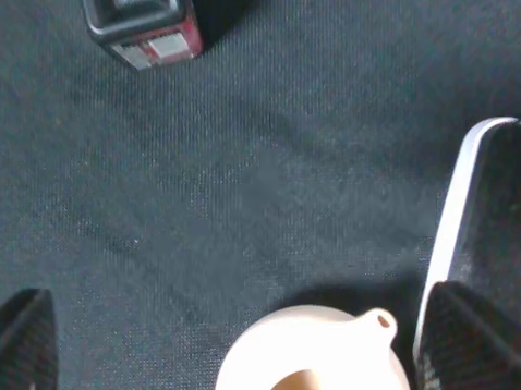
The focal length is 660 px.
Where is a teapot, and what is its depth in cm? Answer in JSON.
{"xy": [318, 385], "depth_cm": 32.1}
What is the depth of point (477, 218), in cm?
31.1
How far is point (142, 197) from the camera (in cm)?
34.1
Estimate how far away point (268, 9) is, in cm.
33.8
